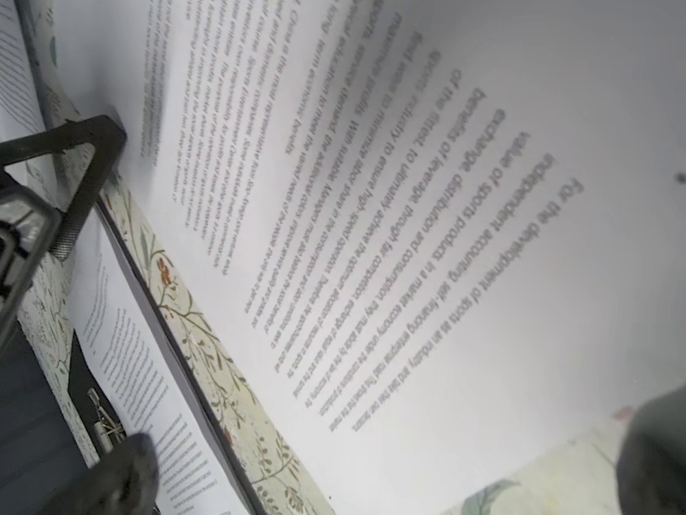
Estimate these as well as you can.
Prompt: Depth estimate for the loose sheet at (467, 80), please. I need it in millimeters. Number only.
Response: 91

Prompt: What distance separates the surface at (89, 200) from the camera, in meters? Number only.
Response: 0.255

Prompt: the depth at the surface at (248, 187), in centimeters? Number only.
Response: 17.2

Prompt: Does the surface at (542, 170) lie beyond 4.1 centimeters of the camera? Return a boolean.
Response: true

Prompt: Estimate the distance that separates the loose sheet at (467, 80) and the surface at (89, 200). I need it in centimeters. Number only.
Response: 22.7

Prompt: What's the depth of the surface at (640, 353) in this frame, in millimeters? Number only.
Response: 86

